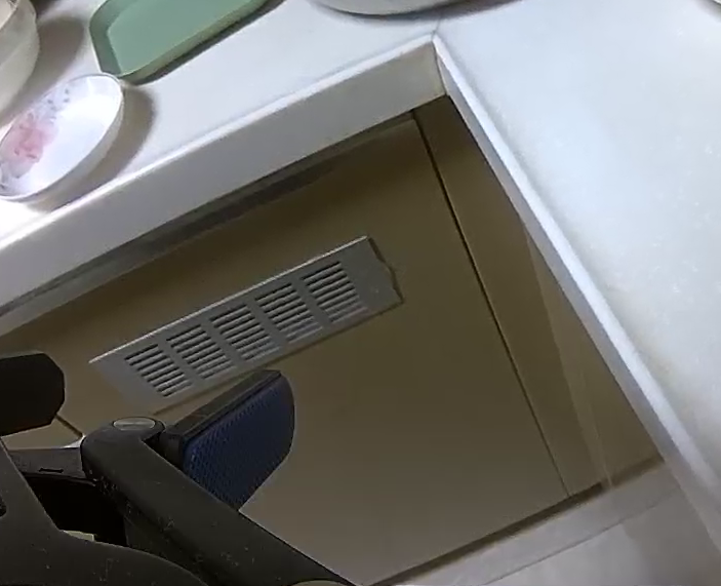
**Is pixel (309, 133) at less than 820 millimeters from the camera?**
Yep.

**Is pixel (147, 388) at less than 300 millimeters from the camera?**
Nope.

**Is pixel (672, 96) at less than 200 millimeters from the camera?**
Nope.

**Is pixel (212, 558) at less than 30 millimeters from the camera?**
Nope.

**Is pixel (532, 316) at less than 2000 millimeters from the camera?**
Yep.

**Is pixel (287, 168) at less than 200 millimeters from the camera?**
Nope.

